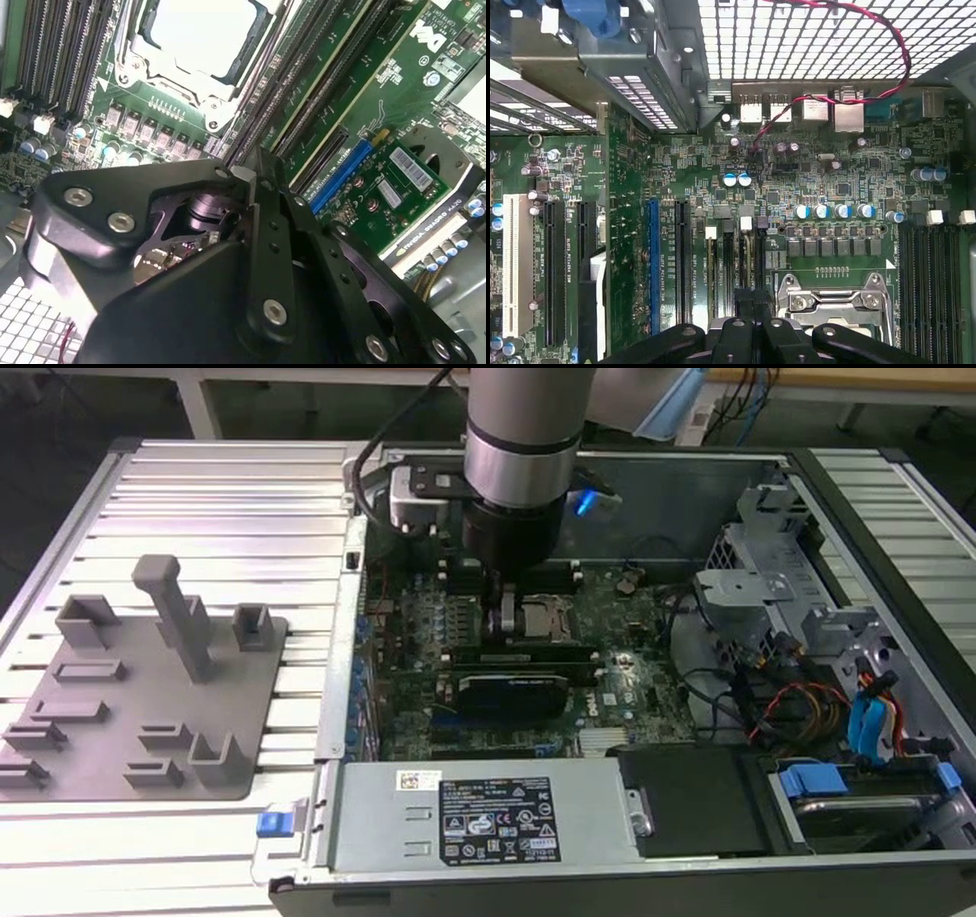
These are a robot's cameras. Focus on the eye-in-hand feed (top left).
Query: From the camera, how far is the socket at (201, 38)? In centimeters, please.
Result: 15.0
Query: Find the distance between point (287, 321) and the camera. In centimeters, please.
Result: 6.4
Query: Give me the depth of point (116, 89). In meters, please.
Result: 0.171
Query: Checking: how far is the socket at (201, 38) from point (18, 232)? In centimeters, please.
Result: 16.8
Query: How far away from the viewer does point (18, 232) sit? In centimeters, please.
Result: 19.2
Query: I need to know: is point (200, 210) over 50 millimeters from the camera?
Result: yes
